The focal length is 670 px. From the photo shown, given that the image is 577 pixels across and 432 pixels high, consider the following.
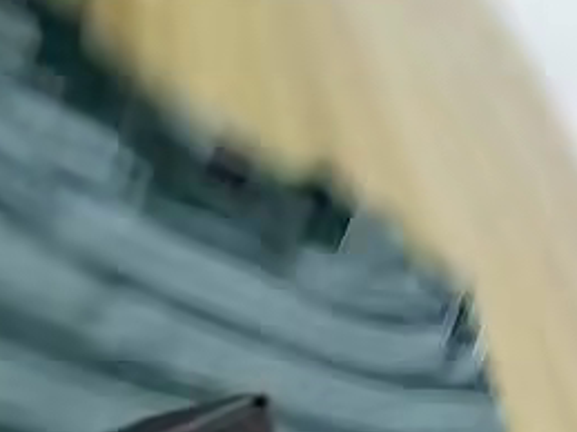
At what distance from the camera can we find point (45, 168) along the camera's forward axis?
0.286 meters

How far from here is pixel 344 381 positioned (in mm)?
299

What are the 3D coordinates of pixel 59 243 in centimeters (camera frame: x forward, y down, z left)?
(26.5, 1.2, 8.0)

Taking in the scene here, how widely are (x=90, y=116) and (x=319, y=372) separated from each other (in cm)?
14.5

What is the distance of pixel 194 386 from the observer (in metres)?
0.255

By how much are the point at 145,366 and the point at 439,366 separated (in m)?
0.162

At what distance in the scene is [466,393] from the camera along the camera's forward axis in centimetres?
34.2

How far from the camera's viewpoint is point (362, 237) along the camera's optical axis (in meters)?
0.383

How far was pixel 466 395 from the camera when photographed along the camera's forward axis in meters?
0.342

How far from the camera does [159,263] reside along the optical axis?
0.288 m

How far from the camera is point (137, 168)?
1.045ft

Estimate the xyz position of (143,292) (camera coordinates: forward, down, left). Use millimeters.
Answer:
(273, 30, 55)

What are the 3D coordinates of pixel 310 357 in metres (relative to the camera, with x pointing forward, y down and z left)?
(0.299, 0.062, -0.009)

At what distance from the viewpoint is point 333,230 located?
0.372 m
